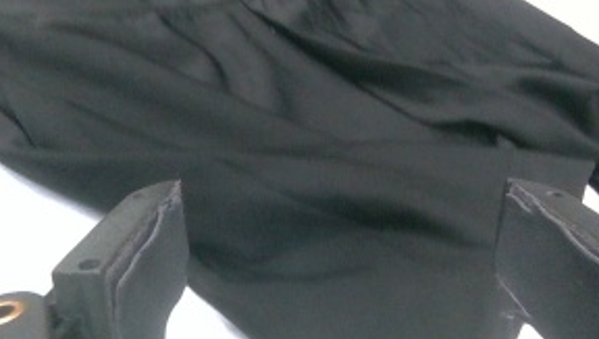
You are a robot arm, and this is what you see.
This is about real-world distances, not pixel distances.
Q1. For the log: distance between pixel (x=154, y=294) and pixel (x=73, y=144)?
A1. 10.8 centimetres

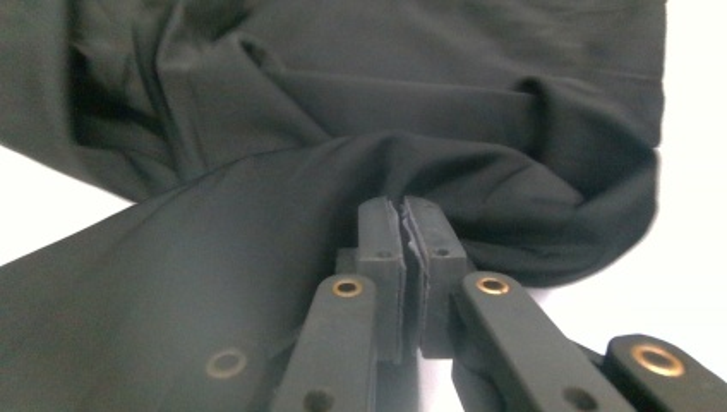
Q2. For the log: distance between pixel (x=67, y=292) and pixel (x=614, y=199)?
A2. 15.7 centimetres

